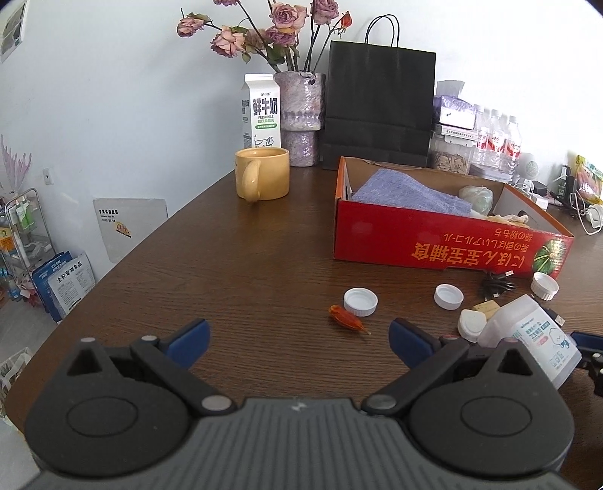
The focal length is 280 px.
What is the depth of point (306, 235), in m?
0.370
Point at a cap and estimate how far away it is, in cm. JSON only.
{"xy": [358, 300], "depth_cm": 24.2}
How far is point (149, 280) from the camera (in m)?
0.274
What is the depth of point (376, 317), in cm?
23.6
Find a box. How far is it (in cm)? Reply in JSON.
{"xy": [260, 92], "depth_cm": 54.9}
